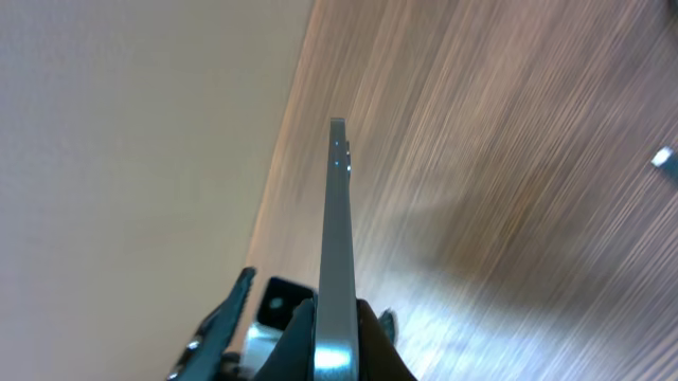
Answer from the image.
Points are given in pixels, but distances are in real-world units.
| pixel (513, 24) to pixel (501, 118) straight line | 87 mm |
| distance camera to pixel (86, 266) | 476 mm |
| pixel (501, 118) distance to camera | 331 mm |
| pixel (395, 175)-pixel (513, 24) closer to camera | pixel (513, 24) |
